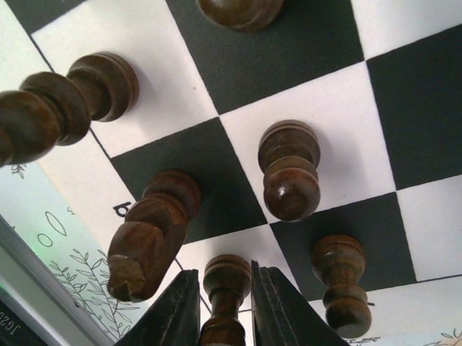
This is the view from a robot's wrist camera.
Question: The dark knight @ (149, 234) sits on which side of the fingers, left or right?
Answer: Left.

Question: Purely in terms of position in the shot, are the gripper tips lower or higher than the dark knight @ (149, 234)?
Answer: Lower.

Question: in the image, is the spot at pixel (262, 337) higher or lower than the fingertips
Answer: Lower.

